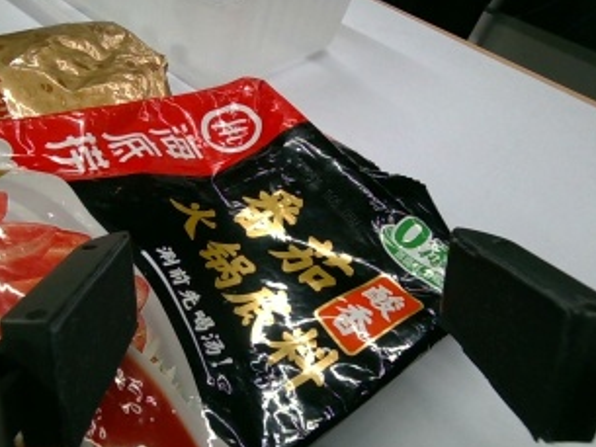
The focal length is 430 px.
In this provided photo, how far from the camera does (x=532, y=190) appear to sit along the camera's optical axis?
255 mm

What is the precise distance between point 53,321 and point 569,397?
0.261 ft

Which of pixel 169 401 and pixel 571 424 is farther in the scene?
pixel 169 401

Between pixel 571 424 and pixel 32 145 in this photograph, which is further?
pixel 32 145

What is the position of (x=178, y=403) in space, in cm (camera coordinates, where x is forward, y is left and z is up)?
(9.8, 2.8, -4.3)

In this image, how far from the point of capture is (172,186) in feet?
0.484

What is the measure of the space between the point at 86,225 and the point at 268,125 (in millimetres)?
92

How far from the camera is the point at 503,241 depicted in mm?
93

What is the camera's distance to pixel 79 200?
12.1 centimetres

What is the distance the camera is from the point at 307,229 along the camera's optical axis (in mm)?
153

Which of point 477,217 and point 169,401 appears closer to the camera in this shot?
point 169,401

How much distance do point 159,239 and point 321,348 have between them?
58 mm

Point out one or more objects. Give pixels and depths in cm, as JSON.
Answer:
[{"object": "gold packet", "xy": [6, 73], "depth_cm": 16.0}]

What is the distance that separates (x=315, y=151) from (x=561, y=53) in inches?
64.25

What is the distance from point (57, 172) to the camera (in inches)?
5.08

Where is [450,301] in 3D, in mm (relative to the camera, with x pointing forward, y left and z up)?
(97, -33, -17)

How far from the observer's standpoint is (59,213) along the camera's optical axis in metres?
0.115

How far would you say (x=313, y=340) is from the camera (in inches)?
4.82
